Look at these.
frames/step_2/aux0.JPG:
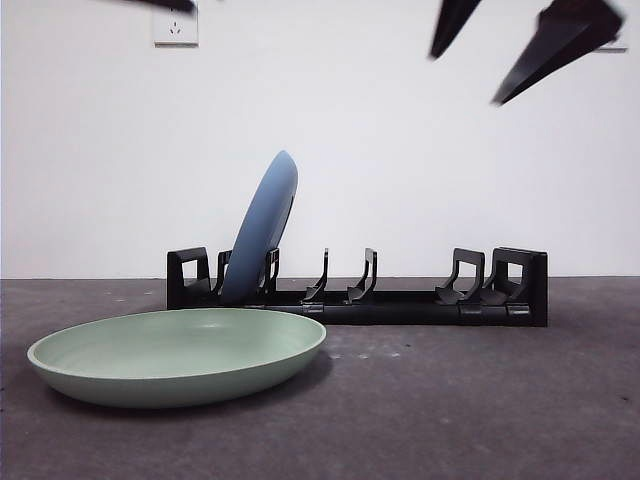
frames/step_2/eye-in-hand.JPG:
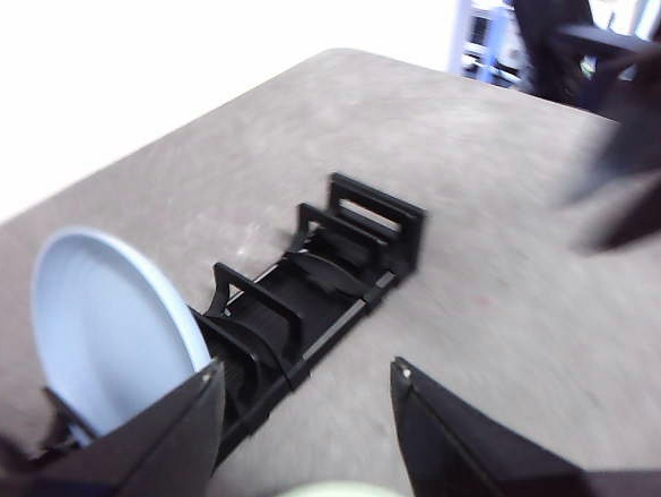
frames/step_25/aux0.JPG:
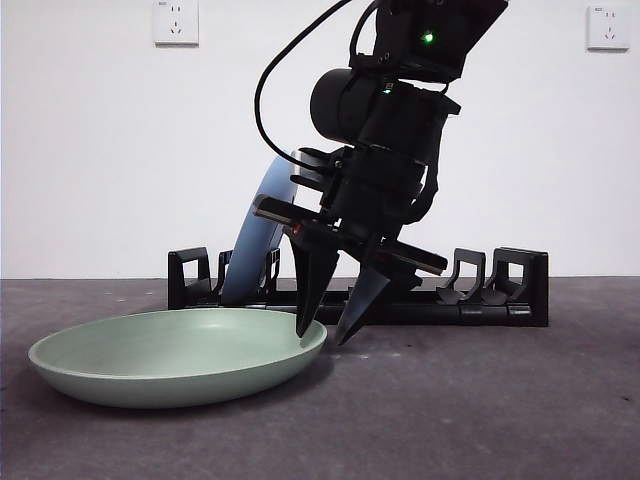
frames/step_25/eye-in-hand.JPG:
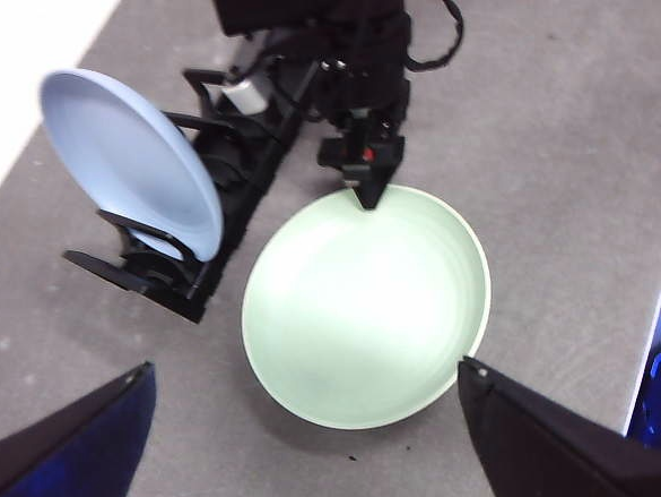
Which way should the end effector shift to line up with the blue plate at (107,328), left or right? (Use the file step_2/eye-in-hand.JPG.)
left
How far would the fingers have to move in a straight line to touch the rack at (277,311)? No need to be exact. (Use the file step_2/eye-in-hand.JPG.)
12 inches
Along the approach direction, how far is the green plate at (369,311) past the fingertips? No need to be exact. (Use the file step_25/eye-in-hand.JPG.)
10 inches
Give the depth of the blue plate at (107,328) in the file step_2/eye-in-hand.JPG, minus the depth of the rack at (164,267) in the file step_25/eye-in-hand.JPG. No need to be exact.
-5 inches
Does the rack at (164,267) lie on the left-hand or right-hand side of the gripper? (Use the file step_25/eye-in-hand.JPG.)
left
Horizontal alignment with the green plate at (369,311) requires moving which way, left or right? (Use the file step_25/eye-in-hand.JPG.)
right
